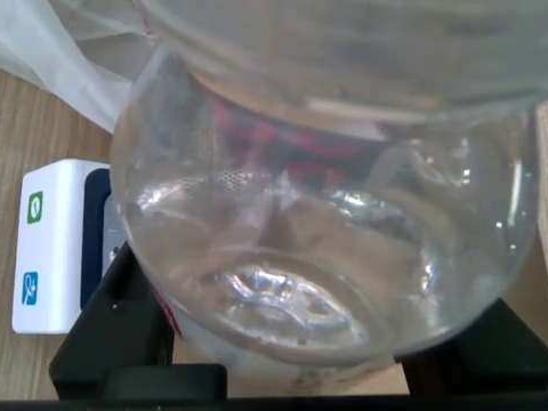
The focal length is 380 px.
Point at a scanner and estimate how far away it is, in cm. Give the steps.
Location: (66, 246)
Edges: (64, 333), (76, 159)
Span in the image = √((76 − 64)² + (333 − 159)²) = 174 px
Real span ≈ 9.2 cm
Depth = focal length × real span ÷ span in the image = 380 × 9.2 ÷ 174 = 20.1 cm
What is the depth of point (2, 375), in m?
0.209
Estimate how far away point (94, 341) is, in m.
0.071
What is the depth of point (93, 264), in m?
0.201
